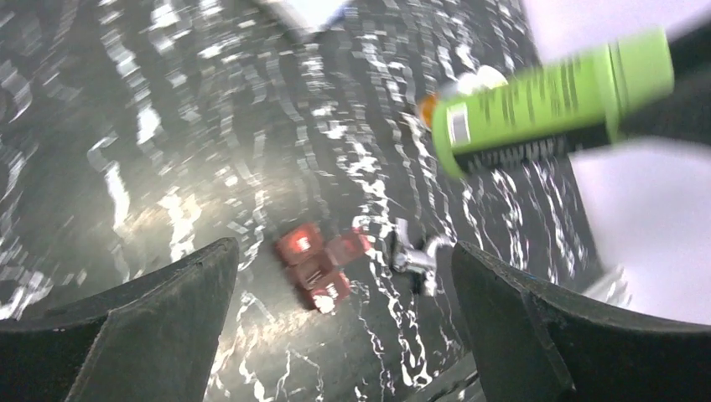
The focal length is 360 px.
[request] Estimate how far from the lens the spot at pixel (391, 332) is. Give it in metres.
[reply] around 0.414 meters
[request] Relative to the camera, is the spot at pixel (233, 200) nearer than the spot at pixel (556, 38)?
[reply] yes
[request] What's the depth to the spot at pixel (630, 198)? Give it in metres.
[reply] around 0.690 meters
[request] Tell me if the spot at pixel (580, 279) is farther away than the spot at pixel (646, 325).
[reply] yes
